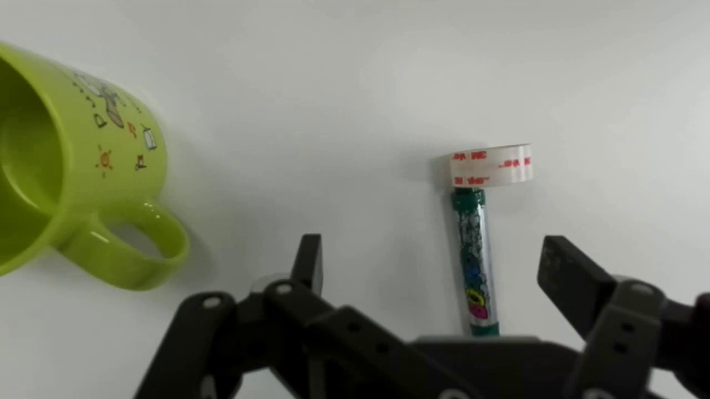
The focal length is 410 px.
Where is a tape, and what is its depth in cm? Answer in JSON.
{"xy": [491, 167], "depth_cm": 20.8}
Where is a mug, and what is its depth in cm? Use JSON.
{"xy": [82, 143], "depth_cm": 14.1}
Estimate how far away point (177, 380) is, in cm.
8.2
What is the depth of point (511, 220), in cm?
25.4
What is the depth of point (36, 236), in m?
0.198
